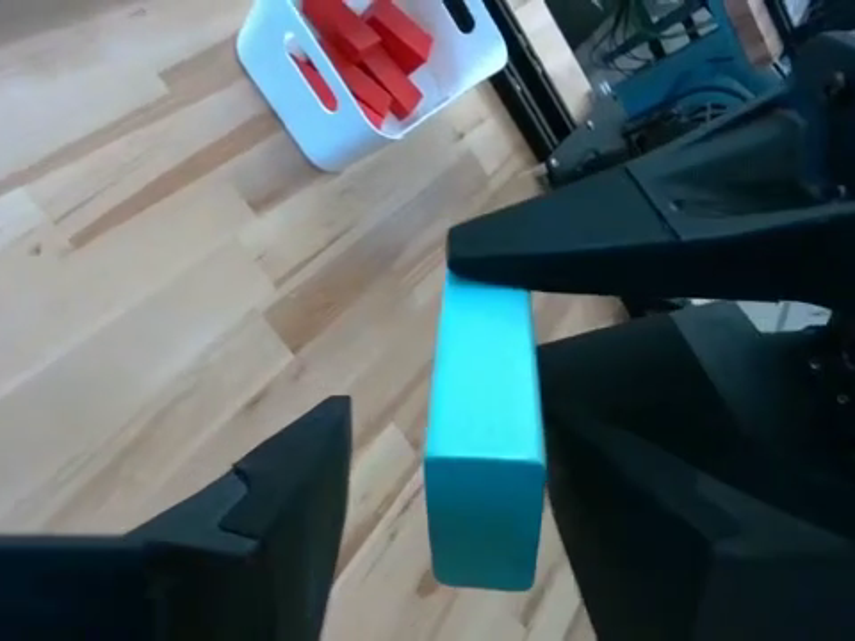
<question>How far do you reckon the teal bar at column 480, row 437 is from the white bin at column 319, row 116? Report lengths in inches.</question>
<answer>The segment joining the teal bar at column 480, row 437 and the white bin at column 319, row 116 has a length of 14.9 in.</answer>
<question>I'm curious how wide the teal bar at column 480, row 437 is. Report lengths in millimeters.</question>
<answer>The width of the teal bar at column 480, row 437 is 15 mm.</answer>
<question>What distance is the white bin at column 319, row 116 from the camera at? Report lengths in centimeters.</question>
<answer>From the viewpoint of this photo, the white bin at column 319, row 116 is 40.7 cm away.</answer>
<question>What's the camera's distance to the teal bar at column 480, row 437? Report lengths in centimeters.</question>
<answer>The teal bar at column 480, row 437 sits 7.3 cm from the camera.</answer>
